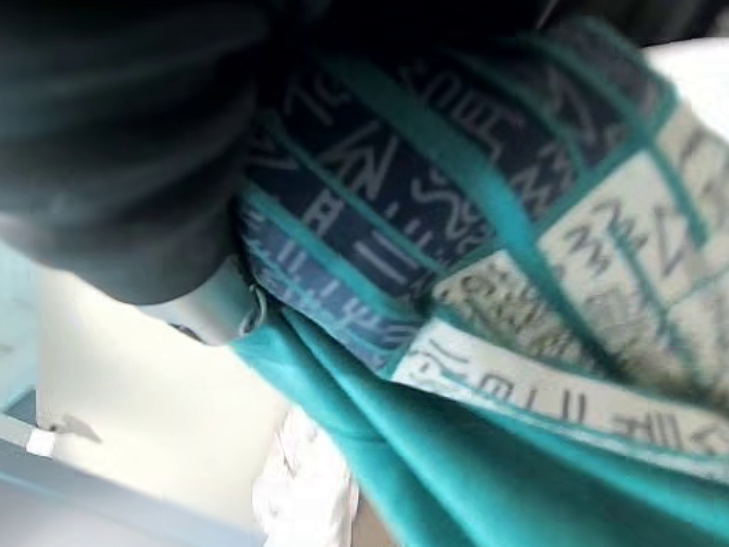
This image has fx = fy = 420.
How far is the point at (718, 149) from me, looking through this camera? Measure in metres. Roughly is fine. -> 0.08
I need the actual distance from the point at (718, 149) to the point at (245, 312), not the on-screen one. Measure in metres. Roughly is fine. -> 0.09
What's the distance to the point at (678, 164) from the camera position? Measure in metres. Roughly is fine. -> 0.07
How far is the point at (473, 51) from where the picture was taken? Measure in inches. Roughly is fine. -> 3
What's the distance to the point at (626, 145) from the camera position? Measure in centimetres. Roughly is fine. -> 7
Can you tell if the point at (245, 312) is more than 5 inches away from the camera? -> no
